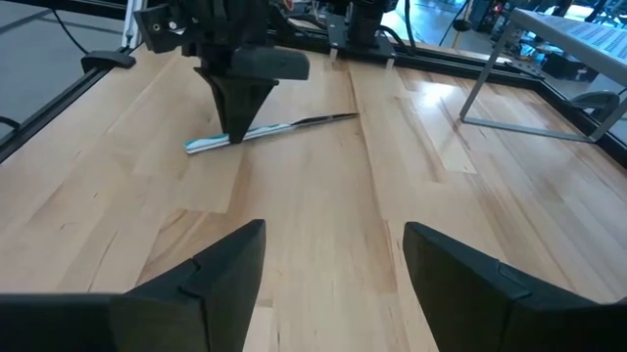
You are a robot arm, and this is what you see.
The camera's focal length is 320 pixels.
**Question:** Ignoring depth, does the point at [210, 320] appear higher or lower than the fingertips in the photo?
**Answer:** In the photo, the point at [210, 320] appears lower than the fingertips.

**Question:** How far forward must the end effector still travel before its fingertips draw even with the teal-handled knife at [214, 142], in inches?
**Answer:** It's 9 in.

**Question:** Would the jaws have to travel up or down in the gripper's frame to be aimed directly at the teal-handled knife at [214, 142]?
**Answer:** Move the gripper down.

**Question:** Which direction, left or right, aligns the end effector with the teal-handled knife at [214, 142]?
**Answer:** The teal-handled knife at [214, 142]? left.

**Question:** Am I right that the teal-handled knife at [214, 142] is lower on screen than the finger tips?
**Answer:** No.

